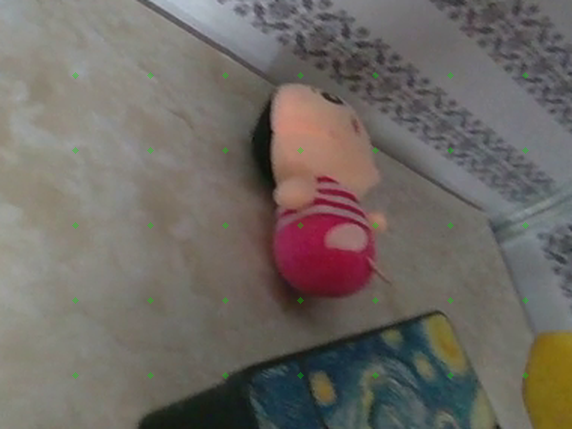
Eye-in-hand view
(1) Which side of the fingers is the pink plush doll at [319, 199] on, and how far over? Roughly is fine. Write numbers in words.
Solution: right sixty-eight millimetres
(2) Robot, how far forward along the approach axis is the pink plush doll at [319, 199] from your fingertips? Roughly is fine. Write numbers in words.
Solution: three hundred twenty-two millimetres
